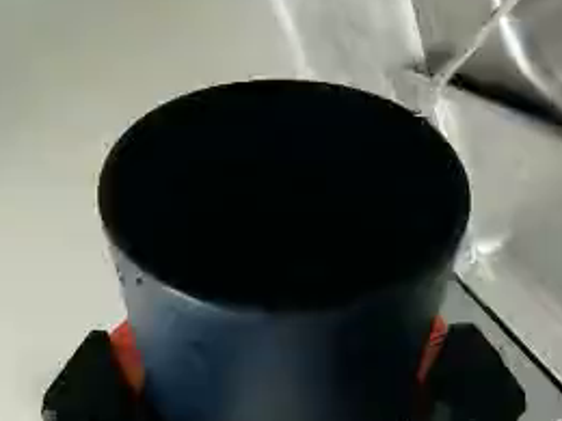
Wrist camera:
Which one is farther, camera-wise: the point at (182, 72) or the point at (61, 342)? The point at (61, 342).
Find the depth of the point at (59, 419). Roughly 12.2 centimeters.
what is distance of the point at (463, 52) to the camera Roughly 36.0 centimeters.
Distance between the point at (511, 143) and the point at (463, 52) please Roughly 7.3 centimeters.
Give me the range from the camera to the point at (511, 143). Roughly 33.9 centimeters.
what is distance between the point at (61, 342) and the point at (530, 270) Roughly 44.5 centimeters.
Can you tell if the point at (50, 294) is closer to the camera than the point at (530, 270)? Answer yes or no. No.
